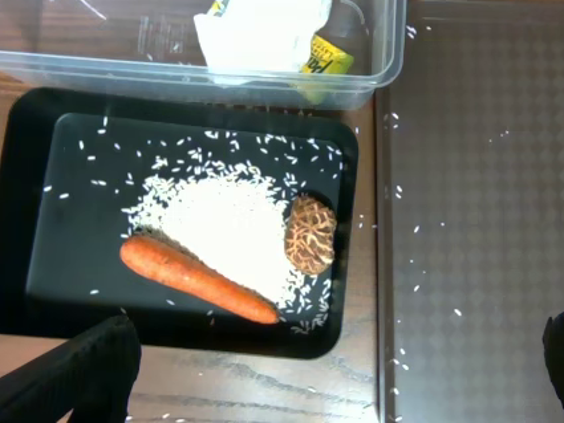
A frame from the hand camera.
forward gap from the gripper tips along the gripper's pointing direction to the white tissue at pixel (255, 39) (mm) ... 287
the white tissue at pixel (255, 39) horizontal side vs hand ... left
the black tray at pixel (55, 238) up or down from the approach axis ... down
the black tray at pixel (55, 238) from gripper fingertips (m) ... 0.353
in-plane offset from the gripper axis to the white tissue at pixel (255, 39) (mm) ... left: 69 / up: 25
